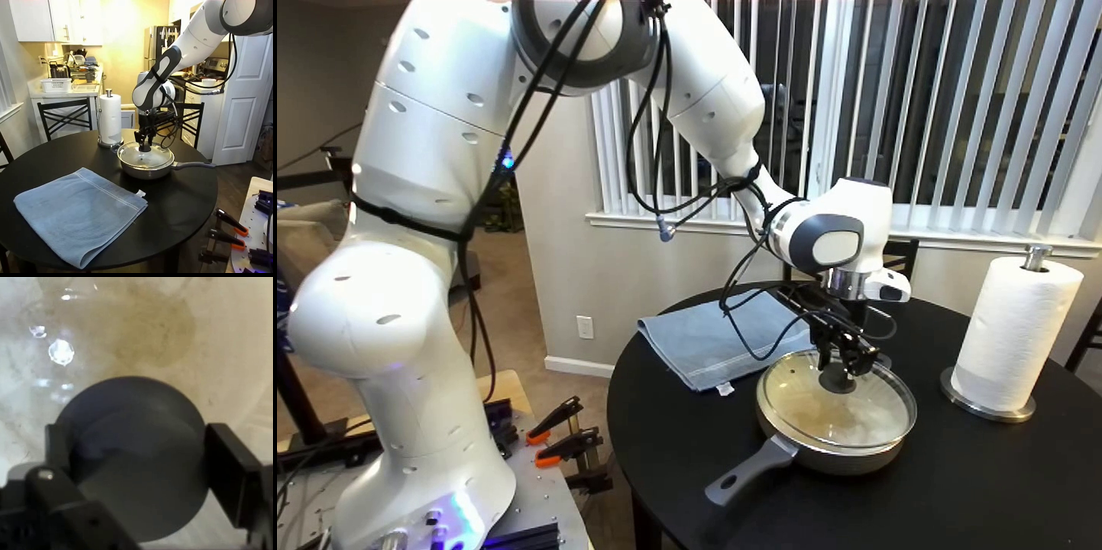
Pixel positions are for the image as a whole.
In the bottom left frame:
Judging from the image, how far is the knob seen at (x=142, y=482) from pixel (x=54, y=431)?
Answer:
4 cm.
Which object has the greater depth, pixel (x=251, y=483) or pixel (x=2, y=451)?
Answer:
Pixel (x=2, y=451).
Depth of the knob seen at (x=142, y=482) from the viewer?
Answer:
16 cm.
Which one is less deep in the scene, pixel (x=166, y=432) or pixel (x=21, y=525)?
Answer:
Pixel (x=21, y=525).
Looking at this photo, is pixel (x=54, y=431) or pixel (x=243, y=429) farther from where the picture was taken?
Answer:
Pixel (x=243, y=429).
